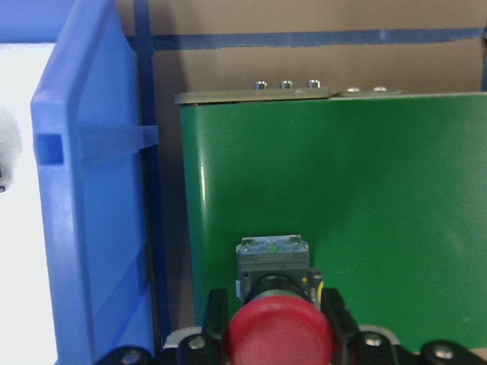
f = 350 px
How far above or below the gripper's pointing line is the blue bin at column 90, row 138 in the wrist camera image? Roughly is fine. 8 centimetres up
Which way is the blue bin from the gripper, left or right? left
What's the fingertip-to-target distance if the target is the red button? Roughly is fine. 4 centimetres
